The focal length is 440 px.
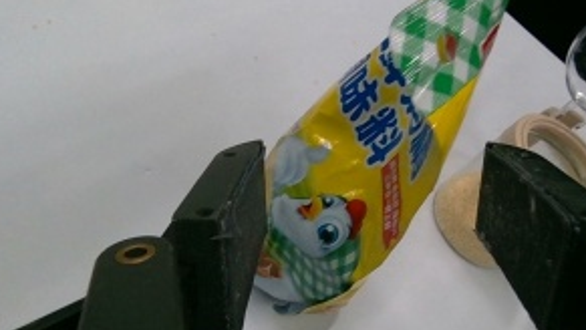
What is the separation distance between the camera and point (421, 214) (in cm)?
32.4

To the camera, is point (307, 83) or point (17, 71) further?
point (307, 83)

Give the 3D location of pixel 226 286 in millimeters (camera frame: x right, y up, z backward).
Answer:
(-11, -21, -77)

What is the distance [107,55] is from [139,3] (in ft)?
0.201

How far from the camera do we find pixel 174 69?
31.7cm

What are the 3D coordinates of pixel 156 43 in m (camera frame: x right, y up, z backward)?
(-0.097, 0.088, -0.324)

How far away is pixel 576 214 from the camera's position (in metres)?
0.068

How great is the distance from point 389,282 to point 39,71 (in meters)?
0.257

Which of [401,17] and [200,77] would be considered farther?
[200,77]

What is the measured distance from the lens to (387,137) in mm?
179

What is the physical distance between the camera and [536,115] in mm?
280

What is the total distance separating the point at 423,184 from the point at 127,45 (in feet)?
0.773

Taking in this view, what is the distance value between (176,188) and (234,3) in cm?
18.8

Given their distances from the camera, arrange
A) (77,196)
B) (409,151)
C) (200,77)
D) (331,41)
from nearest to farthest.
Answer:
1. (409,151)
2. (77,196)
3. (200,77)
4. (331,41)

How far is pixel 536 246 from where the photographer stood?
0.077 metres

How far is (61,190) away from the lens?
246mm

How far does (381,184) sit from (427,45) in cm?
5.9

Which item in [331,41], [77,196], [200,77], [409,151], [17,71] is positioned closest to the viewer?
[409,151]

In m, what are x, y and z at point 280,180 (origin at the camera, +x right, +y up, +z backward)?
(-0.005, -0.007, -0.211)

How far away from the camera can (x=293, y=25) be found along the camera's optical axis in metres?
0.389

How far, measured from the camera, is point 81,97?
11.06 inches

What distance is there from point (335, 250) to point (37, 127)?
0.189 m

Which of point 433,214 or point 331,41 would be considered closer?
point 433,214
